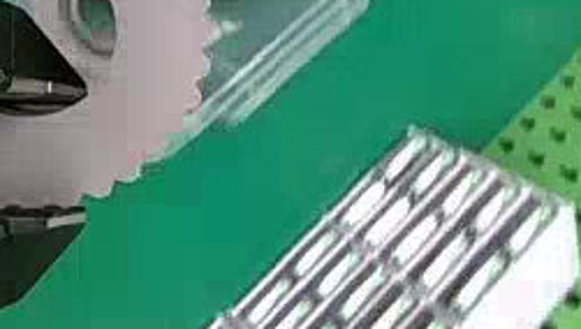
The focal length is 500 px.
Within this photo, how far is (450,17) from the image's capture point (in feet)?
2.013

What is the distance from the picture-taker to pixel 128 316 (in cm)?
52.4

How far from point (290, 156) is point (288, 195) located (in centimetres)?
5.0

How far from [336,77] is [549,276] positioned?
0.311 meters

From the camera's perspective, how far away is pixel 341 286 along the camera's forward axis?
1.802 feet

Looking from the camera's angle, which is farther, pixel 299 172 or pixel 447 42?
pixel 447 42

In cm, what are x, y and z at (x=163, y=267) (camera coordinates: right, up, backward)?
(-13.3, -10.8, -52.4)

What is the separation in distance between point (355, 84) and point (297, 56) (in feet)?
0.784

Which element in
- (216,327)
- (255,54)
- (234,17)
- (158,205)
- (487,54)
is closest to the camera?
(255,54)

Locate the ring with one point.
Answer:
[151, 47]

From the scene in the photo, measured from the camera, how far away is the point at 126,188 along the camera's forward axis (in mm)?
463

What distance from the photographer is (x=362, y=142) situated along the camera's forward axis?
24.18 inches

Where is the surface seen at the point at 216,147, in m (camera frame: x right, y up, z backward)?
(-0.074, 0.018, -0.500)

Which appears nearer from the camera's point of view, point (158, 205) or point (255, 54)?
point (255, 54)

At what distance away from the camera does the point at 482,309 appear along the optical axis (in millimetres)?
478

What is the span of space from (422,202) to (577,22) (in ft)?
1.467

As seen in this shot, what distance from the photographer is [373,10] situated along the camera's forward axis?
1.775ft

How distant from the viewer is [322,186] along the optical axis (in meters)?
0.608
